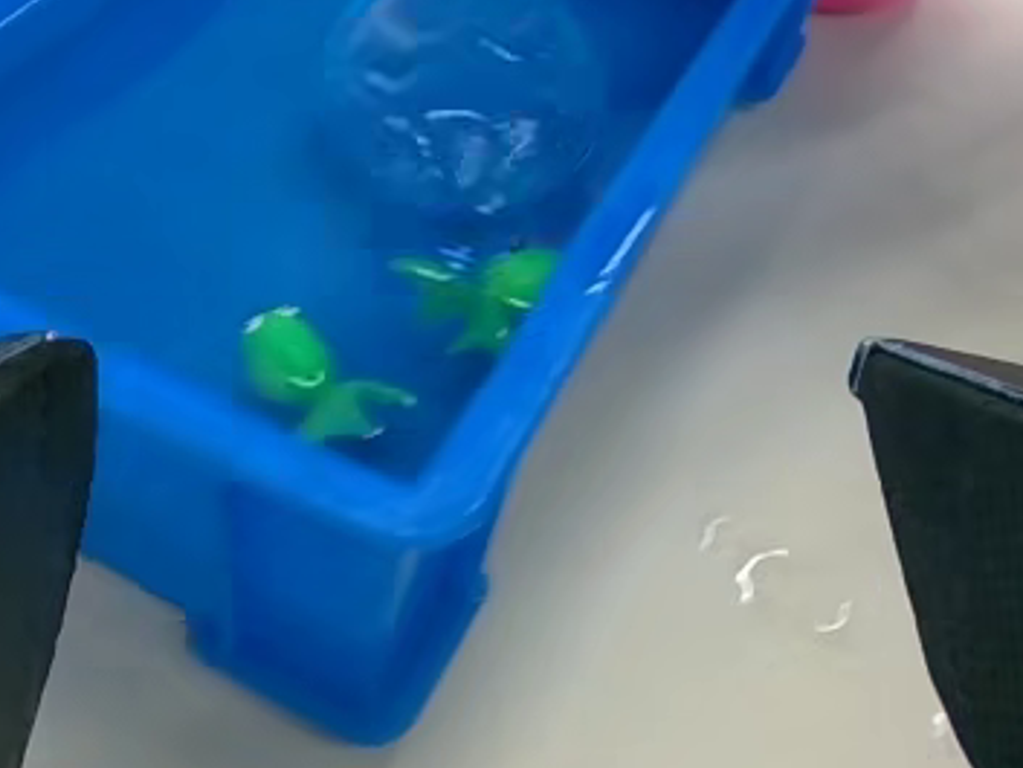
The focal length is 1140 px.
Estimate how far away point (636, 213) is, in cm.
20.5
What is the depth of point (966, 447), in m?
0.08
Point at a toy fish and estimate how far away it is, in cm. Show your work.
Pixel: (285, 355)
Opposite edges: (244, 331), (381, 433)
Apparent span = sqrt((381 - 244)**2 + (433 - 331)**2) = 171 px
Real span ~ 3.7 cm
Depth = focal length * real span / apparent span = 1140 * 3.7 / 171 = 24.7 cm
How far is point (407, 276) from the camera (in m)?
0.27
